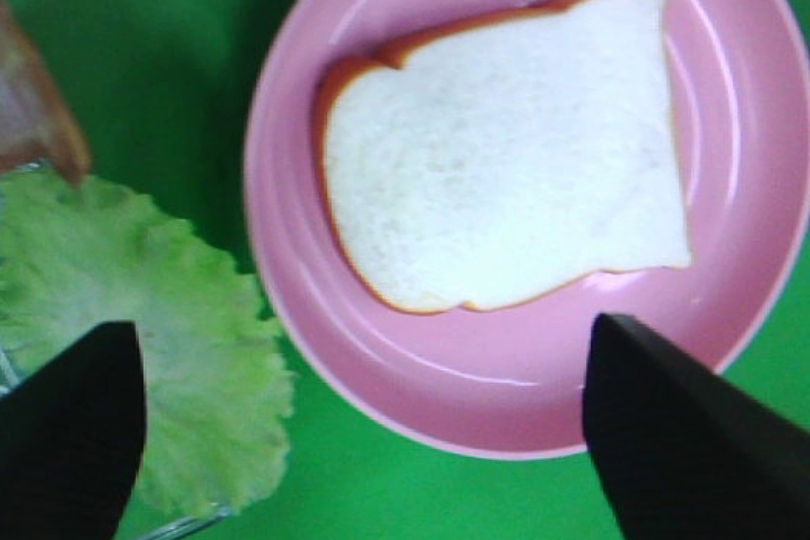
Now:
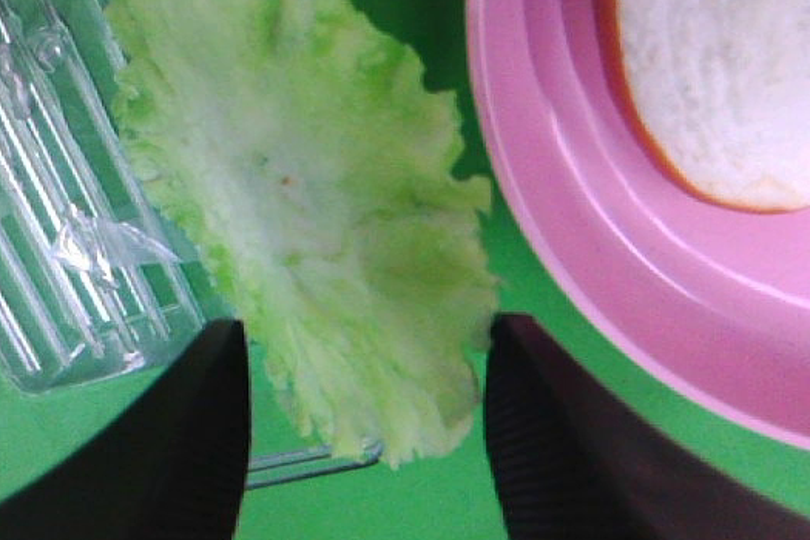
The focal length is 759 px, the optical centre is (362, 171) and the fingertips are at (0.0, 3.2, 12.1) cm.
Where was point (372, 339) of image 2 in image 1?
[215, 429]
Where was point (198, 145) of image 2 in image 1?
[71, 319]
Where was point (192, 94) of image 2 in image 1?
[72, 285]
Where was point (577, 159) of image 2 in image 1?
[324, 296]
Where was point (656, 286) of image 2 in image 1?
[380, 369]
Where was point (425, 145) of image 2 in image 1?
[240, 304]
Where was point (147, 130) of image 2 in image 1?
[16, 312]
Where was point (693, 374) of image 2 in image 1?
[413, 423]
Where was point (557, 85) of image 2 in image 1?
[305, 252]
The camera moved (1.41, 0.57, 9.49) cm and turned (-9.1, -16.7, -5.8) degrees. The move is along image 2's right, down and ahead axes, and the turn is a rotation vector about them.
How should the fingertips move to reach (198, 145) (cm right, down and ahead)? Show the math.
In image 1: (71, 319)
Lens distortion: small
Corrected for the turn = (71, 319) rotated by (9.1, 16.7, 5.8) degrees = (301, 174)
Parallax in x = 301 - 198 = 103 px
Pixels from centre = 301 - 362 = -61 px
Depth = (focal length × move right - pixels from centre × move ahead) / parallax = (759 × 1.41 - (-61) × 9.49) / 103 = (1070.19 - (-578.89)) / 103 = 1649.08 / 103 = 16.0 cm
Right of the camera = (x - centre x) × depth / focal length = (198 - 362) × 16.0 / 759 = -3.5 cm
Down from the camera = (y - centre y) × depth / focal length = (145 - 171) × 16.0 / 759 = -0.5 cm
Offset = (right, down, depth) - fingertips = (-3.5, -0.5, 16.0) - (0.0, 3.2, 12.1) = (-3.5, -3.7, 3.9) cm
Between the fingers? no
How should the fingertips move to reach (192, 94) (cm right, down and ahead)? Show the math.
In image 1: (72, 285)
Lens distortion: small
Corrected for the turn = (72, 285) rotated by (9.1, 16.7, 5.8) degrees = (304, 143)
Parallax in x = 304 - 192 = 112 px
Pixels from centre = 304 - 362 = -58 px
Depth = (focal length × move right - pixels from centre × move ahead) / parallax = (759 × 1.41 - (-58) × 9.49) / 112 = (1070.19 - (-550.42)) / 112 = 1620.61 / 112 = 14.5 cm
Right of the camera = (x - centre x) × depth / focal length = (192 - 362) × 14.5 / 759 = -3.2 cm
Down from the camera = (y - centre y) × depth / focal length = (94 - 171) × 14.5 / 759 = -1.5 cm
Offset = (right, down, depth) - fingertips = (-3.2, -1.5, 14.5) - (0.0, 3.2, 12.1) = (-3.2, -4.7, 2.4) cm
Between the fingers? no
